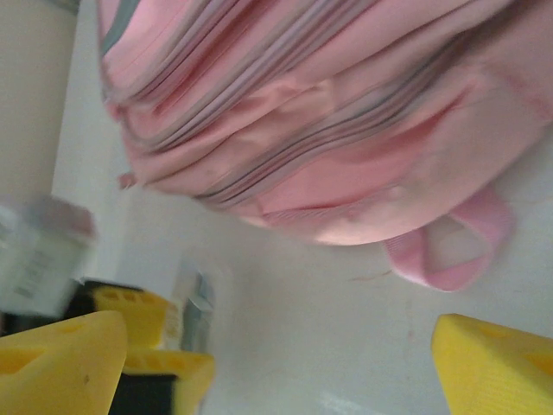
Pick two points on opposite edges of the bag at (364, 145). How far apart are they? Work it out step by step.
True span ≈ 22.5 cm
Edge pixels: (125, 145), (530, 145)
Span in pixels = 530 - 125 = 405 px
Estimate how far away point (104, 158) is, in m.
0.48
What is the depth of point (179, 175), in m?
0.20
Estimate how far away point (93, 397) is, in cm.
8.0
